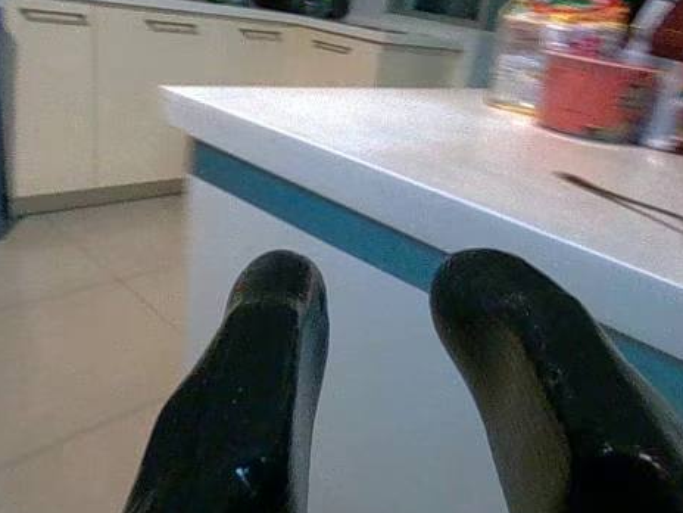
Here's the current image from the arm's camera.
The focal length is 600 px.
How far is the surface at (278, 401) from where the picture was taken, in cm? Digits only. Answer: 6.2
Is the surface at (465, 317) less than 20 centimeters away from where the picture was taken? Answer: yes
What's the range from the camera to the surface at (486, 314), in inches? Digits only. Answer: 3.2
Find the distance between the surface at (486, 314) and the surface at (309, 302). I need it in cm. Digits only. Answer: 2.4
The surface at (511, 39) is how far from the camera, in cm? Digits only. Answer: 72.0
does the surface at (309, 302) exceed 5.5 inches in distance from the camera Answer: no
